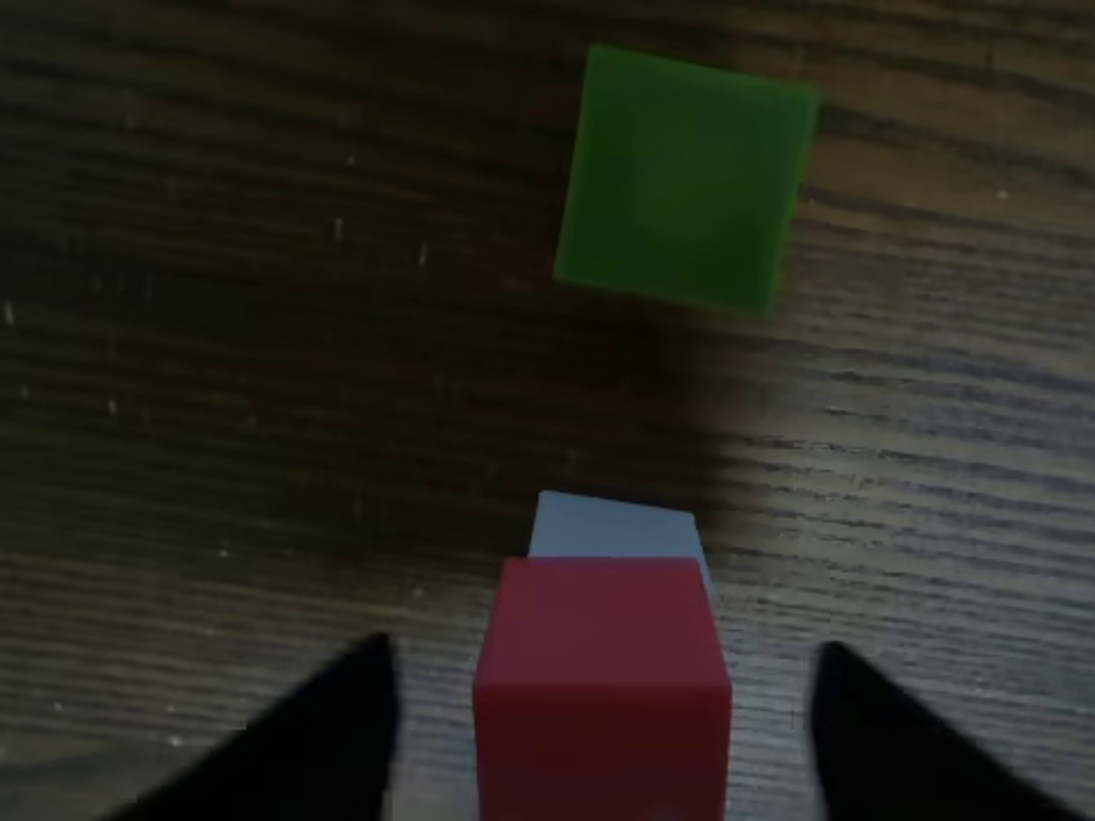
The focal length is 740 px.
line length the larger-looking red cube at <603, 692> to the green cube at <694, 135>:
60 millimetres
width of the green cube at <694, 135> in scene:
25 millimetres
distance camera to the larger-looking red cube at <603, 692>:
74 millimetres
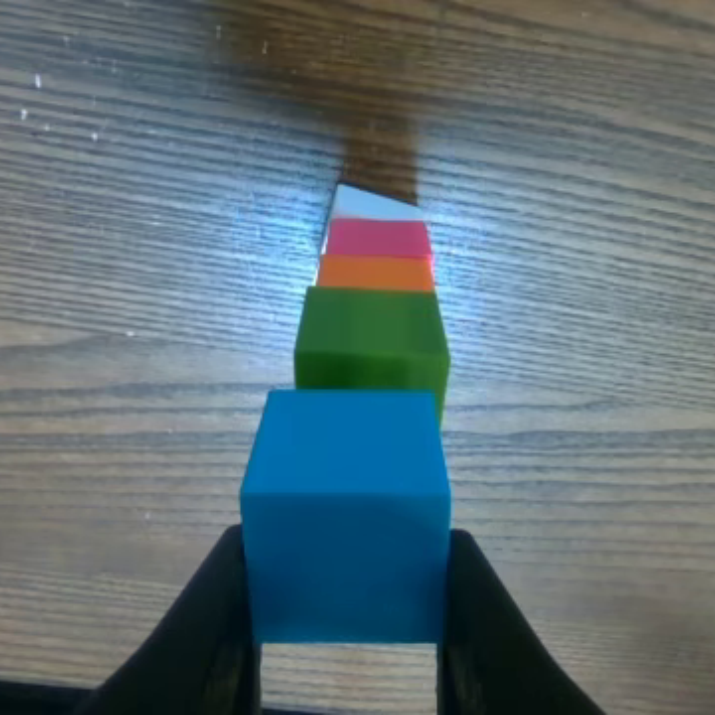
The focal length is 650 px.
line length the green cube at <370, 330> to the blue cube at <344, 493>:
38 millimetres
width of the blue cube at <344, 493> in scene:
25 millimetres
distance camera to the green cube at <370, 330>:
110 millimetres
